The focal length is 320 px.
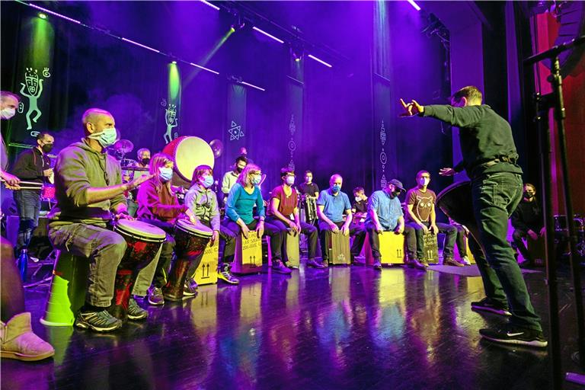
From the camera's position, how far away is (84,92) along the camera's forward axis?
290 inches

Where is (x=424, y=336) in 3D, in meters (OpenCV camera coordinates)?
(0.76, 0.81, 1.83)

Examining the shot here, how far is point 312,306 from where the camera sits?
252 centimetres

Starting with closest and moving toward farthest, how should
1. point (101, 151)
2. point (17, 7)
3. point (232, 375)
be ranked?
point (232, 375) < point (101, 151) < point (17, 7)

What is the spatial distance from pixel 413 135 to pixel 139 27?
8.54 meters

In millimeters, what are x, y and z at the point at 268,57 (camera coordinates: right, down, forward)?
(-801, -4590, 10641)

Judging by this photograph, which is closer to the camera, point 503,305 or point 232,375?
point 232,375

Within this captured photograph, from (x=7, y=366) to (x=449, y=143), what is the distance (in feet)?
34.5

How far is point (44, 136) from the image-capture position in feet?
14.4

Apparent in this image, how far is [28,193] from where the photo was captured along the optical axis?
4.07m

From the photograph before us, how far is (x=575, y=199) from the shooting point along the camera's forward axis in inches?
235

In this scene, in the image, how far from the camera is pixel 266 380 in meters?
1.28

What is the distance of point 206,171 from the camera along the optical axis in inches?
140

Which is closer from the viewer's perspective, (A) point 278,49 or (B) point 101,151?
(B) point 101,151

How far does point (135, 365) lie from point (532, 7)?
816 cm

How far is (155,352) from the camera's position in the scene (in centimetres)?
159

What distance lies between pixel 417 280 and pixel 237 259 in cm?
219

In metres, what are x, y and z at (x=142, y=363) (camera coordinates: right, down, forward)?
(-0.68, 0.77, 1.45)

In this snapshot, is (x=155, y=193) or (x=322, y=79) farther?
(x=322, y=79)

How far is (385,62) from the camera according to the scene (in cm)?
964

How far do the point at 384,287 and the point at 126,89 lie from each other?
7.99m

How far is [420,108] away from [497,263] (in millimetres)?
997

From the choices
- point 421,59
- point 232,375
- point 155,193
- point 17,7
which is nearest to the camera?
point 232,375
